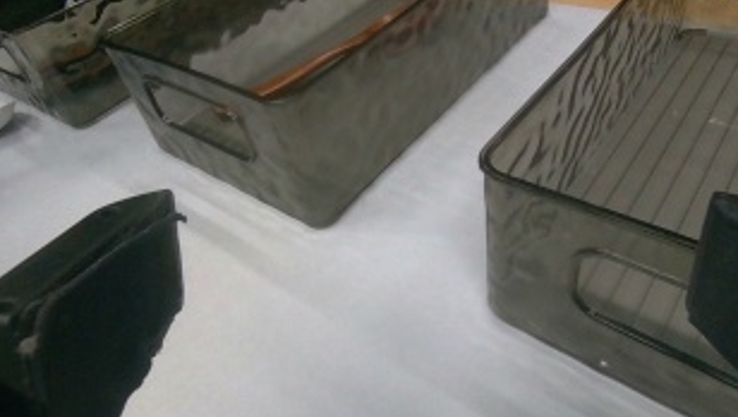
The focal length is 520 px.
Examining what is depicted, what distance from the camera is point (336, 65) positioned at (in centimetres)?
21.6

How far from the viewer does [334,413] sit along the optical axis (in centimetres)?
19.2

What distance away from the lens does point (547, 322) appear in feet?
0.599

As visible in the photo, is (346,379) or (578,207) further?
(346,379)

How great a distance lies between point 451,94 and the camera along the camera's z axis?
0.304m

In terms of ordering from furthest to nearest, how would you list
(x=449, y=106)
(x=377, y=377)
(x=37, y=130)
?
(x=37, y=130) → (x=449, y=106) → (x=377, y=377)

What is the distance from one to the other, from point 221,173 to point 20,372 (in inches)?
9.29

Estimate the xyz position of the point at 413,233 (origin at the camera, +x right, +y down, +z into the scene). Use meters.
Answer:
(0.021, 0.012, 0.246)

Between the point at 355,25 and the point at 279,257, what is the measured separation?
0.234m

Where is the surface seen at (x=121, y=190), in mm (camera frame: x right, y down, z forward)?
(-145, -11, 308)

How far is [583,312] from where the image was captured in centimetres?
16.6

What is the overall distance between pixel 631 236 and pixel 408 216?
13.1 centimetres

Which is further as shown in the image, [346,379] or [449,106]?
[449,106]

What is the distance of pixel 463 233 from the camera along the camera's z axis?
0.241 m

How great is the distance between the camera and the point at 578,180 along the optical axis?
24.4cm

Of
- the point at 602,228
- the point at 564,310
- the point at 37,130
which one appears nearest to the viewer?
the point at 602,228

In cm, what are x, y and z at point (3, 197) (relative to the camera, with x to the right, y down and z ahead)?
(-22.4, -0.7, 32.2)

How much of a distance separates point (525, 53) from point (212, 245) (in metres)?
0.233

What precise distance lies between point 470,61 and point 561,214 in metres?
0.187

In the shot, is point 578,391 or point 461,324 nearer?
point 578,391

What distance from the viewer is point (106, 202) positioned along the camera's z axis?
0.997 ft

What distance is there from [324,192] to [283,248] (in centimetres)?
3.4

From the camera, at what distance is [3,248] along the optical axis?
0.289 m
